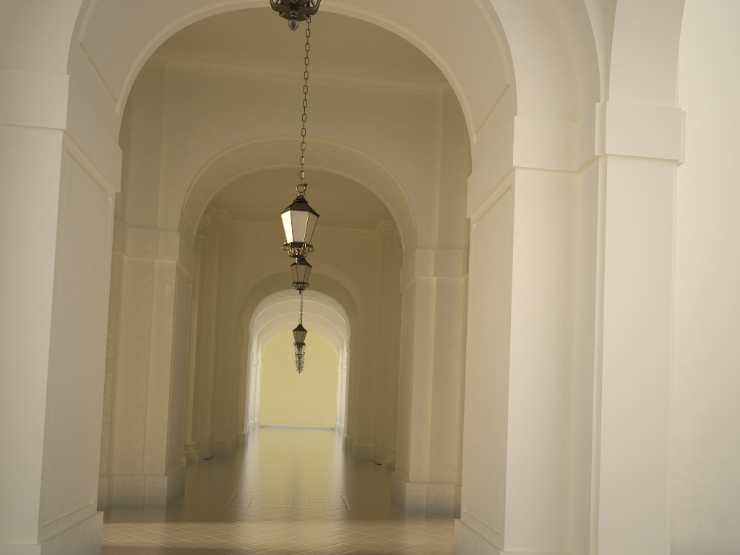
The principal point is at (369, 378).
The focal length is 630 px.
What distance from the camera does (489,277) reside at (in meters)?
5.87

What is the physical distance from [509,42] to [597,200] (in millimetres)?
1580

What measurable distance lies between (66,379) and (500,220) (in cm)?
393

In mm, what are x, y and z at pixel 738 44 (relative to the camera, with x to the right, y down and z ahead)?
(4120, -3731, 7068)

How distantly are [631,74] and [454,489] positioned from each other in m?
6.08

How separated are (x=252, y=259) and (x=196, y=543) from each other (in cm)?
1231

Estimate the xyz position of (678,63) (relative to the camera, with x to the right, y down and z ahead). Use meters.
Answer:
(2.47, -2.52, 5.07)

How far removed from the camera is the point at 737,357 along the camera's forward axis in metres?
6.92

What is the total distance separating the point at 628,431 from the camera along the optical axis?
4.86 m

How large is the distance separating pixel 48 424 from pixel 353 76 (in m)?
7.24

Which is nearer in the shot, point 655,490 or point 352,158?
point 655,490

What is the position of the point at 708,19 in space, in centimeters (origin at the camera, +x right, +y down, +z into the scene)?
(377, -400, 704)

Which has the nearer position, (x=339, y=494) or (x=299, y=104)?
(x=299, y=104)

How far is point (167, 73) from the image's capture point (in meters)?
9.44

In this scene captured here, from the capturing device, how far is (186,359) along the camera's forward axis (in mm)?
10484

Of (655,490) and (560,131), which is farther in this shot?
(560,131)

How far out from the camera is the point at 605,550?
480 centimetres

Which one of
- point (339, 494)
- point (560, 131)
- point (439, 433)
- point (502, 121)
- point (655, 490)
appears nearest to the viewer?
point (655, 490)

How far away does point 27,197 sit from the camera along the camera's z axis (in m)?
4.82

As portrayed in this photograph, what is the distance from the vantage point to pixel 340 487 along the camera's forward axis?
39.2 feet

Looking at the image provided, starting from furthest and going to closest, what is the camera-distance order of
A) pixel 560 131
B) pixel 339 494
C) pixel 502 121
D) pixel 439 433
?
pixel 339 494 > pixel 439 433 > pixel 502 121 > pixel 560 131

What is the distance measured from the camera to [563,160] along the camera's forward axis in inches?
207

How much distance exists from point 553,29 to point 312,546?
5469 millimetres
